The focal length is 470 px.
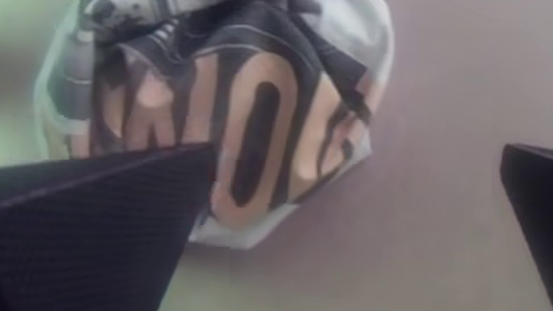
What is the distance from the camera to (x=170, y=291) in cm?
33.0

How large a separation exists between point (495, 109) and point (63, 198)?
27.1cm

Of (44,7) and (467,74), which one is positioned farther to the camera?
(44,7)

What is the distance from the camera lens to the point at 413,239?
0.921 feet

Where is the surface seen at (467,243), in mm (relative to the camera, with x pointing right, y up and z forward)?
(113, -59, 269)

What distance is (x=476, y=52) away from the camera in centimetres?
28.2

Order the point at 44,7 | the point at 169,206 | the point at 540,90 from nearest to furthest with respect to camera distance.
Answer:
the point at 169,206 < the point at 540,90 < the point at 44,7

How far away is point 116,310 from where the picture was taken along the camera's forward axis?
0.08 metres

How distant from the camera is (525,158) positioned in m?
0.09

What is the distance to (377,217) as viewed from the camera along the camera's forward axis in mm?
290

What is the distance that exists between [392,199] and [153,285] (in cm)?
21.9

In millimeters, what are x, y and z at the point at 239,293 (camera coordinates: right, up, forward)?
(-28, -96, 313)

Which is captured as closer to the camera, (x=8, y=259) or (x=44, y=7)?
(x=8, y=259)

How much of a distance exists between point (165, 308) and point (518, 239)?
245mm

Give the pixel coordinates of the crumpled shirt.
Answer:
(252, 79)

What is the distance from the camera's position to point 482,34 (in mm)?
282

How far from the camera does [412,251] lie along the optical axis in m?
0.28

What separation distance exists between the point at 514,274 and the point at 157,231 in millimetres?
241
